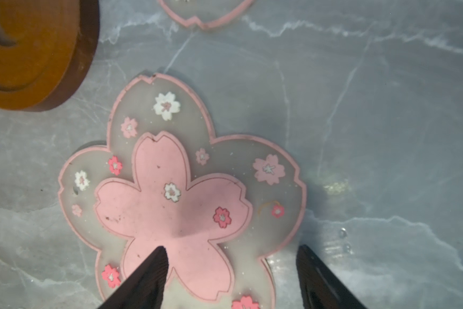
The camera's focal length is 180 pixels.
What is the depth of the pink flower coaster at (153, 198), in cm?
11.3
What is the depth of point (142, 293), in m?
0.070
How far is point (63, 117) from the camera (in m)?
0.115
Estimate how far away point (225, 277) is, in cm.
10.8
